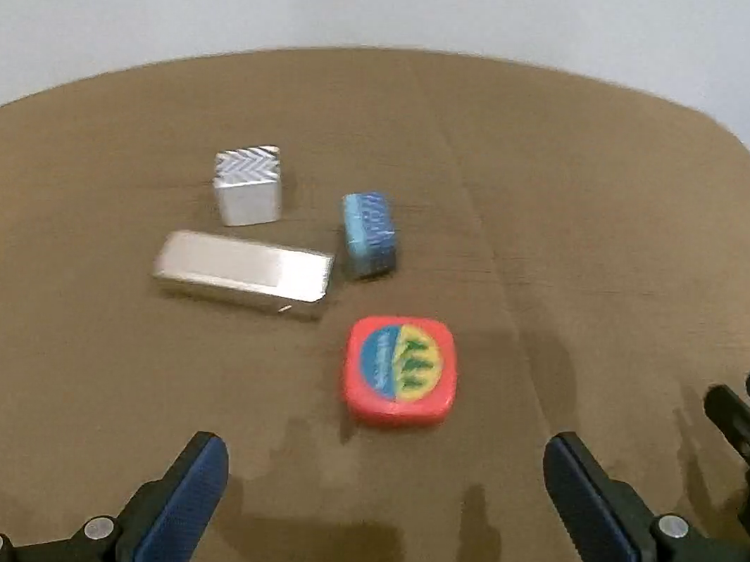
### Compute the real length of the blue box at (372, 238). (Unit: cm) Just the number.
4.3

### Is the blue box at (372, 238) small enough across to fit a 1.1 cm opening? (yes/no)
No.

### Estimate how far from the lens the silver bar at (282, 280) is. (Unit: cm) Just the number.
19.6

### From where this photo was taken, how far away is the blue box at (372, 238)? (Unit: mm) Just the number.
203

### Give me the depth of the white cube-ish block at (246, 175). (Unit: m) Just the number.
0.212

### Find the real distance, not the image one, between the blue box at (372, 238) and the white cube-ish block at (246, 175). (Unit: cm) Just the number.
7.7

